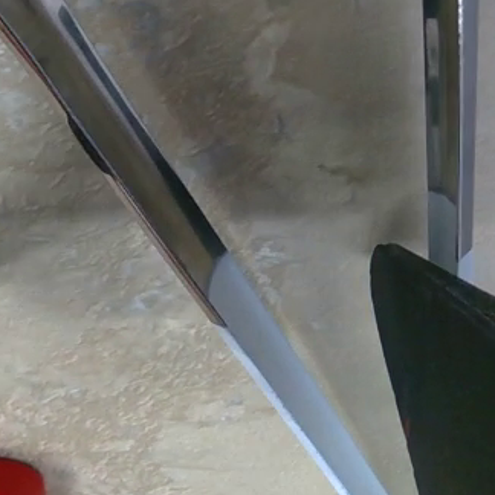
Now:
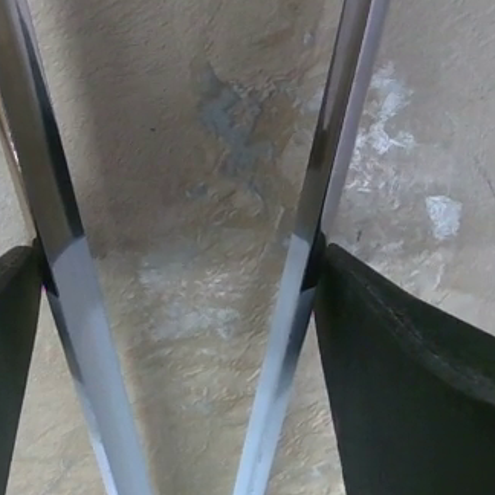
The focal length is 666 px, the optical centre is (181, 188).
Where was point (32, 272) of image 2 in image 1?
on the gripper
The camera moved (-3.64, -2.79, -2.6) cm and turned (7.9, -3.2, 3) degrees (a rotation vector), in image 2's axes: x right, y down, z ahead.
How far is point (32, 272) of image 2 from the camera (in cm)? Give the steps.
Match in image 1: it moves with the camera, so can't triangulate
Depth ~ 13.8 cm
